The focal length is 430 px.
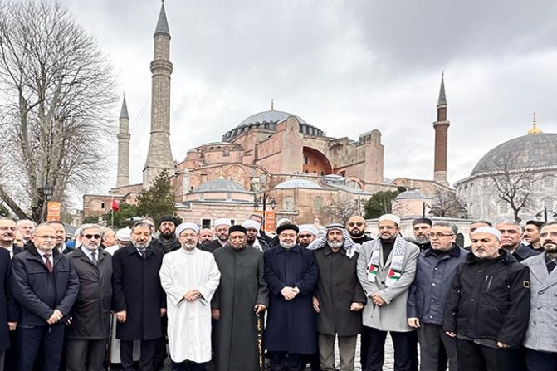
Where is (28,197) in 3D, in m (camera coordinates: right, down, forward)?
(-13.17, 0.59, 20.61)

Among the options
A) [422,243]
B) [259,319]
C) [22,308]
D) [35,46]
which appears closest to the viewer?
[22,308]

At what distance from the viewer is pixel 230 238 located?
17.9 ft

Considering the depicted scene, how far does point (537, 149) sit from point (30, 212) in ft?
225

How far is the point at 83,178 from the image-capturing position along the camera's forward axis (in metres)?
22.7

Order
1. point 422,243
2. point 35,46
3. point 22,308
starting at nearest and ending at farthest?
1. point 22,308
2. point 422,243
3. point 35,46

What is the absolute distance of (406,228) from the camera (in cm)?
3950

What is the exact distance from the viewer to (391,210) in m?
50.6

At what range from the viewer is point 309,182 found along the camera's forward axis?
55.1m

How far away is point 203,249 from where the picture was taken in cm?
618

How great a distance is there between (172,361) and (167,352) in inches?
43.9

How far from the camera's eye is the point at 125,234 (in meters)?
5.94

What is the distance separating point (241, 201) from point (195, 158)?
1630cm

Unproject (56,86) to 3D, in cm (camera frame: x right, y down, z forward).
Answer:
(-1085, -481, 1986)

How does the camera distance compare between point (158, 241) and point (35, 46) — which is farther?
point (35, 46)

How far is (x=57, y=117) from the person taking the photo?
19.8 meters

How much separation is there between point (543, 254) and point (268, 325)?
2988 mm

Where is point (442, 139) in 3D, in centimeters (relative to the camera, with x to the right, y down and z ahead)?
(2259, -594, 6731)

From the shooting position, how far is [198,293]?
16.6ft

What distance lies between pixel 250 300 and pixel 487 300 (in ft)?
8.46

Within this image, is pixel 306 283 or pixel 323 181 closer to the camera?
pixel 306 283

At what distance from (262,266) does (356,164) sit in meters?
62.8
